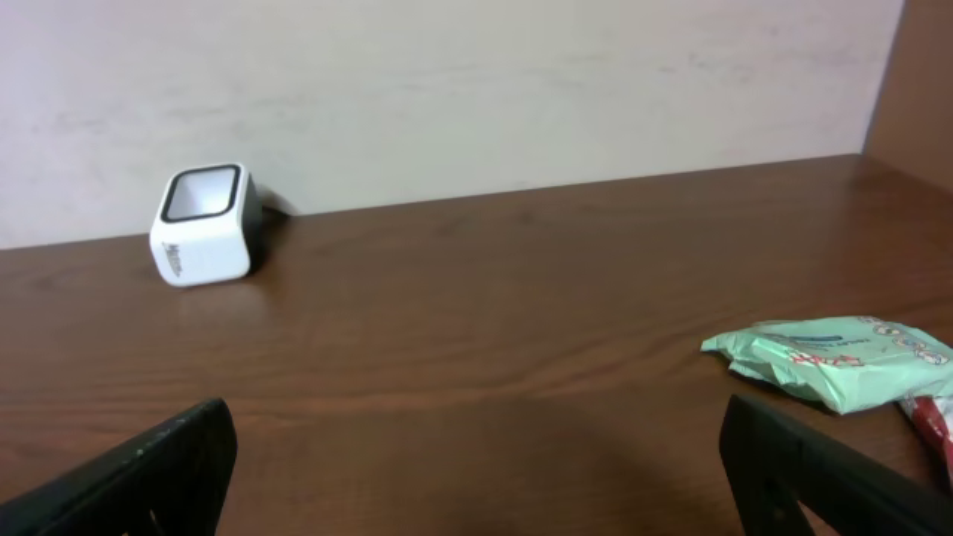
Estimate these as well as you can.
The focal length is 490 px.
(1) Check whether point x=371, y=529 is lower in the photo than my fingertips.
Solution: Yes.
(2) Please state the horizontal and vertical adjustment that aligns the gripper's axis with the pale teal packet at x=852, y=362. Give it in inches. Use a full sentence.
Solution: To center the pale teal packet at x=852, y=362 on the tool axis, the gripper moves 8.7 inches to the right and 3.8 inches down.
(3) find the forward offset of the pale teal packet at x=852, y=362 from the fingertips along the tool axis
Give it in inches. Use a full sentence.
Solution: Ignoring sideways offset, the pale teal packet at x=852, y=362 is ahead of the fingertips along the approach axis by 6.3 inches.
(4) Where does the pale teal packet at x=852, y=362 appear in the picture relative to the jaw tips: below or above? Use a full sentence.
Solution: In the picture, the pale teal packet at x=852, y=362 is above the jaw tips.
